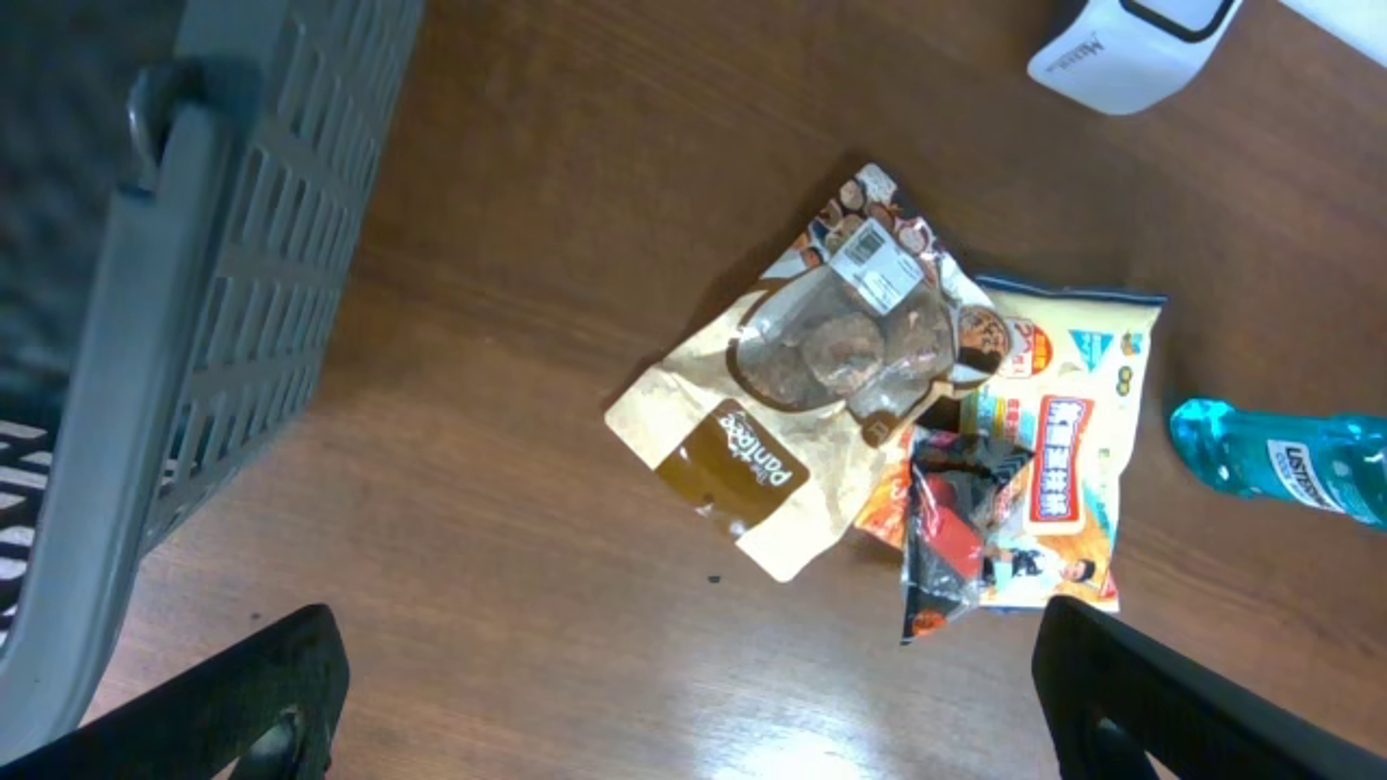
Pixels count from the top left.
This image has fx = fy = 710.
Someone wants to drag the teal bottle to the snack packet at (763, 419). Do they drag it right or left in the picture?
=> Left.
To get to the teal bottle, which way along the depth axis does the basket at (180, 217) move, closer to the camera or farther from it?
=> Farther.
The basket at (180, 217) stays where it is. Does the snack packet need to move up or down in the image to get there?
=> Up.
